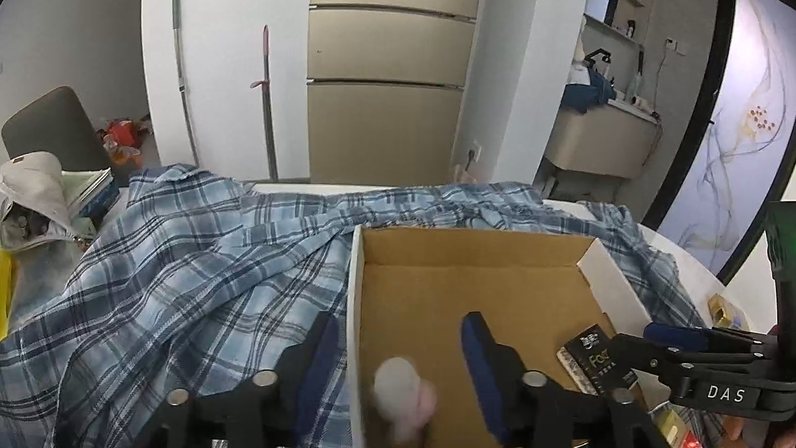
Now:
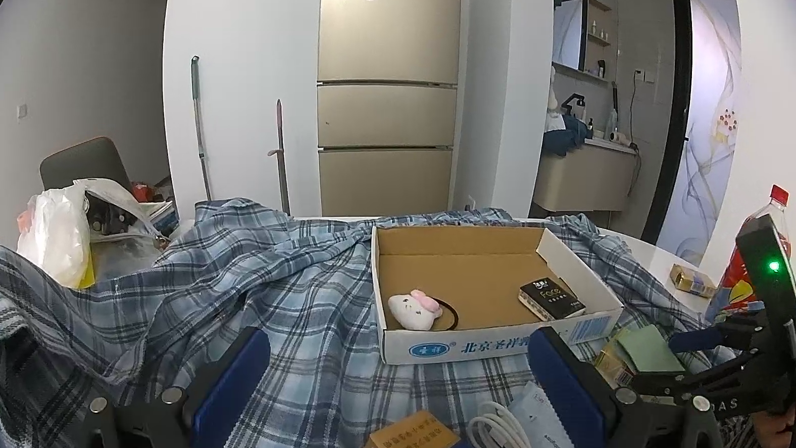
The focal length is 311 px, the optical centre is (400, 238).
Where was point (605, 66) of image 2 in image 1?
[635, 27]
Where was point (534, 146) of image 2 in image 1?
[553, 98]
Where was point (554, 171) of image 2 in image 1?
[571, 127]
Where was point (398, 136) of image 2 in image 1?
[402, 70]
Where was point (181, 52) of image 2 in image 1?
out of view
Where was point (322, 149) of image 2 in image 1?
[312, 81]
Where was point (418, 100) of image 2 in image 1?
[428, 32]
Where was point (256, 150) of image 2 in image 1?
[240, 82]
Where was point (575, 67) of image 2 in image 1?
[601, 20]
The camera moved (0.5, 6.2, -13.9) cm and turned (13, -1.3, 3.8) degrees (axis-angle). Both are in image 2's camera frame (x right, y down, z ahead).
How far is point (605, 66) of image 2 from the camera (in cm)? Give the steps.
Same point in image 1: (635, 27)
Lens distortion: too large to triangulate
Estimated depth ≈ 159.1 cm
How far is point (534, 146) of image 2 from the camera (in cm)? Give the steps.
Same point in image 1: (553, 98)
Lens distortion: too large to triangulate
Estimated depth ≈ 133.4 cm
